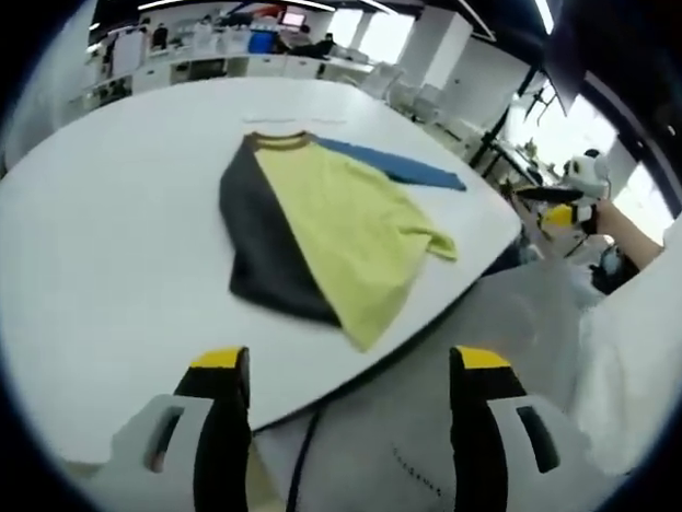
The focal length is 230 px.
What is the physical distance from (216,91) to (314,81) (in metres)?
0.559

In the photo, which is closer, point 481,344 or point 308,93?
point 481,344

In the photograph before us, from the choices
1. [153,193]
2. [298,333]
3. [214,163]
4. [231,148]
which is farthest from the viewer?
[231,148]

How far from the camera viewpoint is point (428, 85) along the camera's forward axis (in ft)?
9.306

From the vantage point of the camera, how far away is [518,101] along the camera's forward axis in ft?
1.916

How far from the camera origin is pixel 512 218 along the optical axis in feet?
1.978

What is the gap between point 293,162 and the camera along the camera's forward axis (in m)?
0.398

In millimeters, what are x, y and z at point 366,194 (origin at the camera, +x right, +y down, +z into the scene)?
(44, -109, 398)

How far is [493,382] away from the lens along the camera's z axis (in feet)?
0.228

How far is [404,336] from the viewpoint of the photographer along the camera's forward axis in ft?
0.835

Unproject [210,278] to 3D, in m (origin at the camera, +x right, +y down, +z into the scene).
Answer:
(-0.145, 0.025, 0.228)

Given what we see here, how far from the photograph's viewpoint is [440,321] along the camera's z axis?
1.007 feet

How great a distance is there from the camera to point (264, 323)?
21.9cm

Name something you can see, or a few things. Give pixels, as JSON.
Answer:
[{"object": "white table", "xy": [110, 235]}]

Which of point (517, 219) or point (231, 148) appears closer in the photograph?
point (231, 148)

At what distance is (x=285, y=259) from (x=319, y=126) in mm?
459

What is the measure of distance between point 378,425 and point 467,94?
17.492ft

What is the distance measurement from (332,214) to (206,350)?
245 mm
